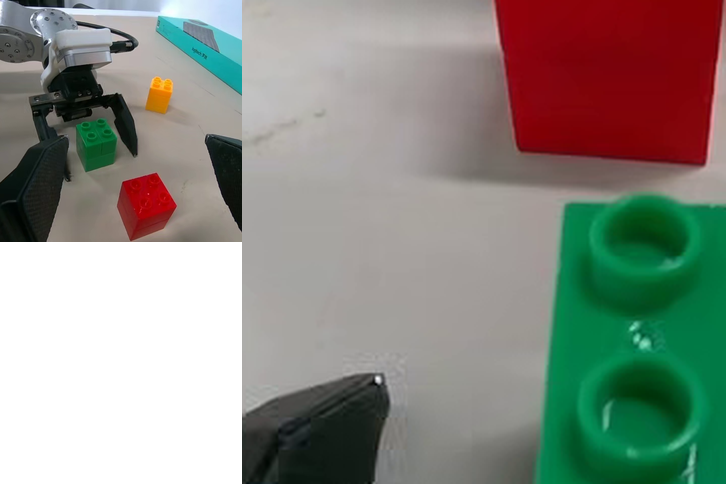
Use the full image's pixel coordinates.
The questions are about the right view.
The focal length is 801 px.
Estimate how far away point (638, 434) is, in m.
0.066
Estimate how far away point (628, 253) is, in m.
0.077
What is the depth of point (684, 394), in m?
0.065
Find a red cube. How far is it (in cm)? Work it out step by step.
Position in the image: (608, 11)
Edge pixels: (494, 3), (722, 18)
Size in pixels = √((722 − 494)² + (18 − 3)²) = 228 px
True size ≈ 3.0 cm
Depth = focal length × true size / size in pixels = 801 × 3.0 / 228 = 10.5 cm
